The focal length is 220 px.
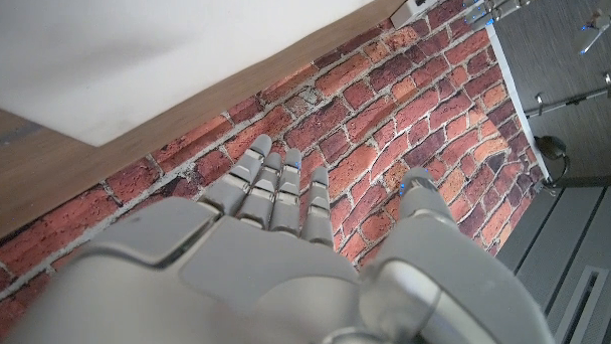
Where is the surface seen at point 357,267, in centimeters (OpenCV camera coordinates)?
(15.4, 26.1, 65.6)

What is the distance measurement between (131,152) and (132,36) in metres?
0.301

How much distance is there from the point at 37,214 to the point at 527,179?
1.463 m

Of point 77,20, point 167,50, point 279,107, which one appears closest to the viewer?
point 77,20

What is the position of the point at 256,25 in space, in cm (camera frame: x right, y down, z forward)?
(-6.1, -16.9, 28.5)

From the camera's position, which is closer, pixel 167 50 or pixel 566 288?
pixel 167 50

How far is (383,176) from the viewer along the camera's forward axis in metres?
0.703

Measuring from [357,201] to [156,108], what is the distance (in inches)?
19.81

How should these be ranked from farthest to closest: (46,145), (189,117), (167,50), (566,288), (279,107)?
(566,288) → (279,107) → (189,117) → (46,145) → (167,50)

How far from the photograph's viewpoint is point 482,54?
904mm

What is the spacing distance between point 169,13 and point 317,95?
463 mm

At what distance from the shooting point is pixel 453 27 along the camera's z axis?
868mm

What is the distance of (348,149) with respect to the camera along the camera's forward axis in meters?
0.617

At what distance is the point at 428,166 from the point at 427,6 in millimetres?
501

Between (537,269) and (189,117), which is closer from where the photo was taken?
(189,117)

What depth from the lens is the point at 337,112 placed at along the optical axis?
625 mm

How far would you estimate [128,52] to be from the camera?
0.640 ft

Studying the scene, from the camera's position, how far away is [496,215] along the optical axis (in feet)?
2.665

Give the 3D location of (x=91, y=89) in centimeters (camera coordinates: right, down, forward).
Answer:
(-19.4, -6.9, 20.4)

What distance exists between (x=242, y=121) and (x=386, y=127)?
0.405 meters

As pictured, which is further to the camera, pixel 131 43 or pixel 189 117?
pixel 189 117

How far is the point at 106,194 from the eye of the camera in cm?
46.4

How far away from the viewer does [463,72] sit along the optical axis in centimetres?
85.7
